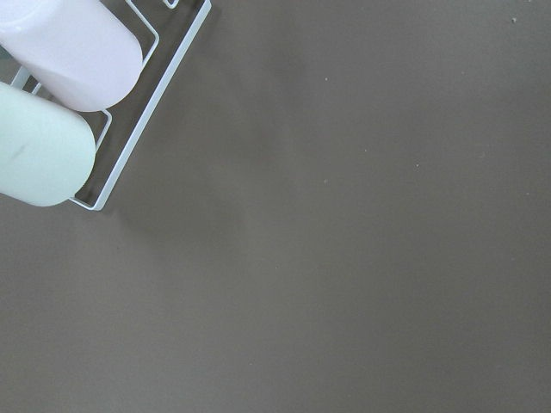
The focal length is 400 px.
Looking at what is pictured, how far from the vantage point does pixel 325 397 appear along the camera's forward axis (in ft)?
1.160

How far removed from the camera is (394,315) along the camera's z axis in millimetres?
356

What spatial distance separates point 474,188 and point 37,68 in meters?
0.353

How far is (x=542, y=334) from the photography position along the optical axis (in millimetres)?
348

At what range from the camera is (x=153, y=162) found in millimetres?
376

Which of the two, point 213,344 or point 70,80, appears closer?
point 70,80

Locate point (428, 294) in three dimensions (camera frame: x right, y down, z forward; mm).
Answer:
(135, 76, 356)

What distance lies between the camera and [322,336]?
14.07 inches

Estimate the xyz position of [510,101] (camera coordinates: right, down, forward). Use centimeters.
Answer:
(21.3, -9.8, 36.4)

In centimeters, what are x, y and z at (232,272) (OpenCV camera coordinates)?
(-3.9, 5.8, 36.5)

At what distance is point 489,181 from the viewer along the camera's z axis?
0.360 metres

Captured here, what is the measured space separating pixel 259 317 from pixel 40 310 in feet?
0.670

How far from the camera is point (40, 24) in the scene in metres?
0.224

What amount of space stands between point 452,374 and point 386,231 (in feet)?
0.451

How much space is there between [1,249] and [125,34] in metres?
0.241

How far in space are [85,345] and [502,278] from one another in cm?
38.0

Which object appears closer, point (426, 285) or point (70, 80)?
point (70, 80)

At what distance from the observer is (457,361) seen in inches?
13.79

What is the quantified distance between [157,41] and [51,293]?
257mm

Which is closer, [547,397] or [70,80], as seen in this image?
[70,80]

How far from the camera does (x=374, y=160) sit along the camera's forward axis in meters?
0.366
